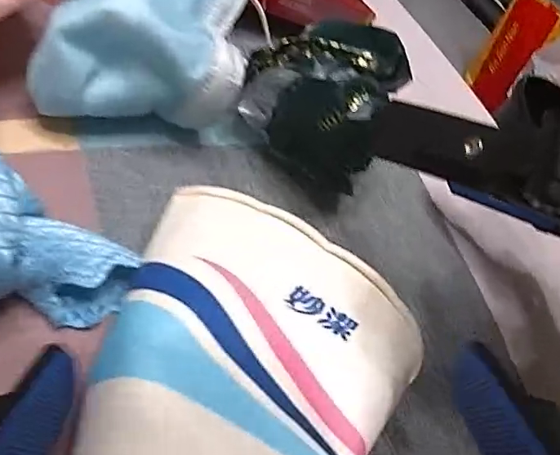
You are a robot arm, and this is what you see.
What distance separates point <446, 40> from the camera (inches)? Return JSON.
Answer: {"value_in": 56.5}
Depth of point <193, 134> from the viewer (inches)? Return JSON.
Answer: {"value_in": 7.4}
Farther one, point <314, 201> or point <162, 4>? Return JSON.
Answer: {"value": "point <314, 201>"}
